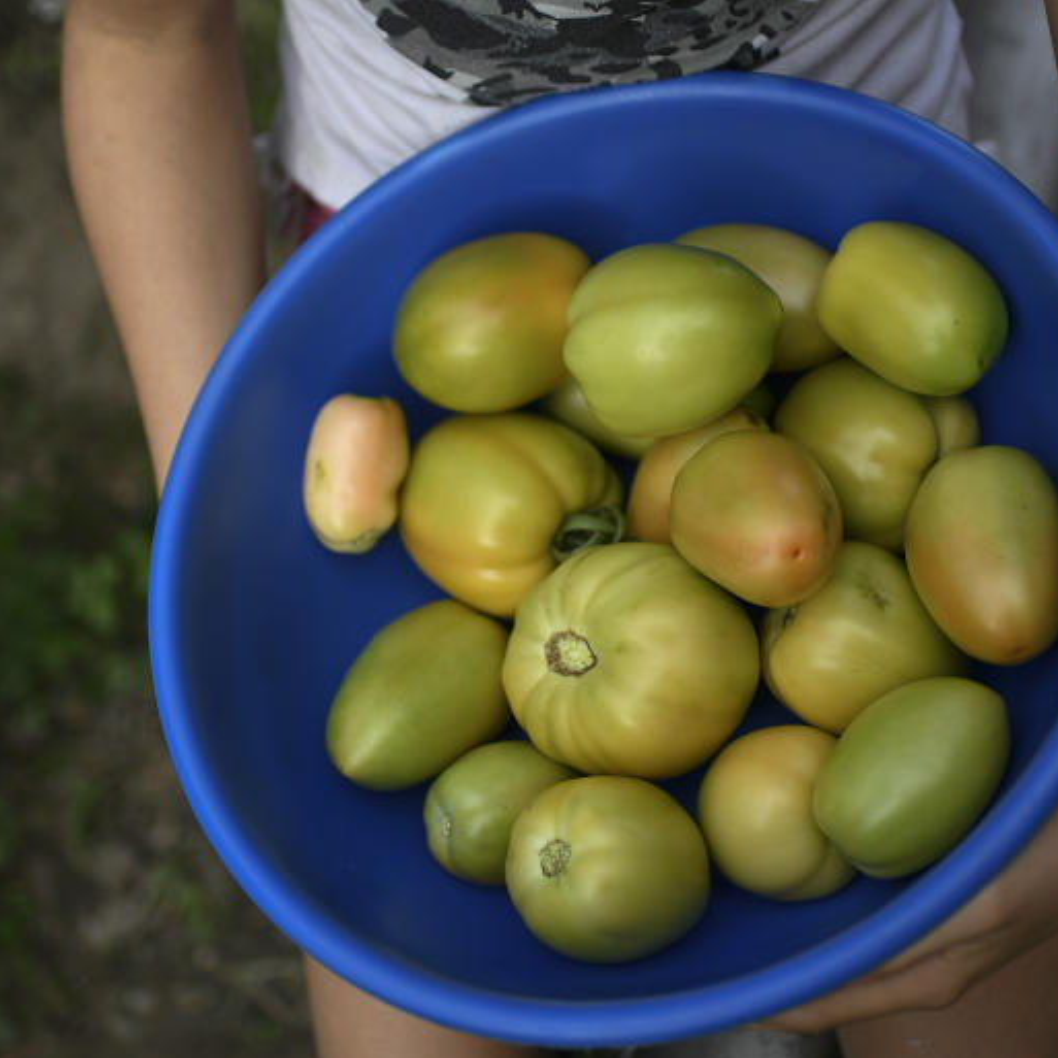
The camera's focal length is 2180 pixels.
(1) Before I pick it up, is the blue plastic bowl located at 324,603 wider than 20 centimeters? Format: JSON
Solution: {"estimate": true}
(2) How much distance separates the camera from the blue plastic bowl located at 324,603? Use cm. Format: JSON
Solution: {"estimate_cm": 73.3}
